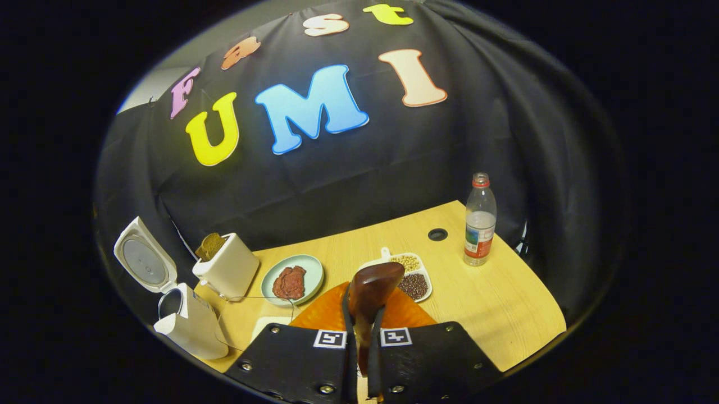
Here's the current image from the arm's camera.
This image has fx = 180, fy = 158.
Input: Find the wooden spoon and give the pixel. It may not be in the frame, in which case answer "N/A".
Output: 372,292
